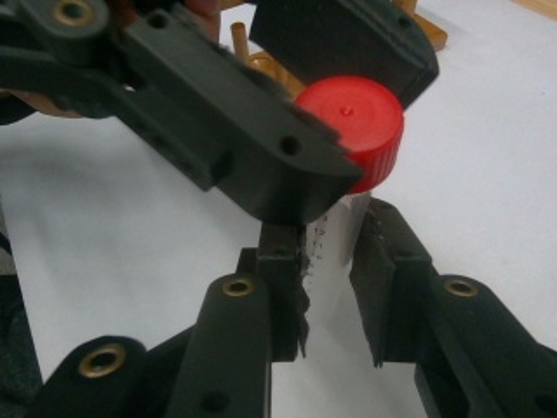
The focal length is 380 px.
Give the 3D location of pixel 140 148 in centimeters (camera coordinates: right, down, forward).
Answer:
(-10.4, -4.5, 28.8)

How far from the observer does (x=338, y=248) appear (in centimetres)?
8.7

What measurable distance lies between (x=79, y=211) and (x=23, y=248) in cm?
3.8

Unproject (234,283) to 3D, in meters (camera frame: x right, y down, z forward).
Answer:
(-0.008, 0.014, 0.073)

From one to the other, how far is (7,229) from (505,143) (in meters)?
0.35

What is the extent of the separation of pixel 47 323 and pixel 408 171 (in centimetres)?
23.7

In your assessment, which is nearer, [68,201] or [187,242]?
[187,242]

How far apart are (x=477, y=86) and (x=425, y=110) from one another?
5.6 centimetres

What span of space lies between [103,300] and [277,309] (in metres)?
0.17

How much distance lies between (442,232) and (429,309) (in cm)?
17.4

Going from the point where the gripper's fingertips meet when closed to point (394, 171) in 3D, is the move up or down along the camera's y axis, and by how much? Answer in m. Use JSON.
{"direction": "up", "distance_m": 0.032}

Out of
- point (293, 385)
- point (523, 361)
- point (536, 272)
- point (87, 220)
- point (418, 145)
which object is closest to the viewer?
point (523, 361)

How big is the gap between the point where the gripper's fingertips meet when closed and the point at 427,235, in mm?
140

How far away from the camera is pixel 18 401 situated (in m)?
0.25

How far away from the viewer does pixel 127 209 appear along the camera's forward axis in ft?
0.83

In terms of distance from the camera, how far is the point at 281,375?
0.608 feet

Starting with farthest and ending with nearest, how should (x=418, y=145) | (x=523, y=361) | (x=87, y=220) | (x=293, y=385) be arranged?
(x=418, y=145)
(x=87, y=220)
(x=293, y=385)
(x=523, y=361)

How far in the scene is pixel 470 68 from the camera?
12.71 inches

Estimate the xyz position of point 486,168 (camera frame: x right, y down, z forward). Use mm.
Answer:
(144, -28, 256)

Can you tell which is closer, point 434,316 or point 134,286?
point 434,316

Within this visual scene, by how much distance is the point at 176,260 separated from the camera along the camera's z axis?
0.747ft

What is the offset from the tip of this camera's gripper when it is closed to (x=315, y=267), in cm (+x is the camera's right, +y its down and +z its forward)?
(-0.3, 0.8, -1.9)

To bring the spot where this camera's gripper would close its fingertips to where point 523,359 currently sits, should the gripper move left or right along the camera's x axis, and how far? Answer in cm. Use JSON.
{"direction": "right", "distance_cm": 2.1}

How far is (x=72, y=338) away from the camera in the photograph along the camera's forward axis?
7.95 inches

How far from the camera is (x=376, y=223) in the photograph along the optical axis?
0.09 metres

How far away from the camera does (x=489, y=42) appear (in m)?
0.34

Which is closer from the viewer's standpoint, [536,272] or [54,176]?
[536,272]
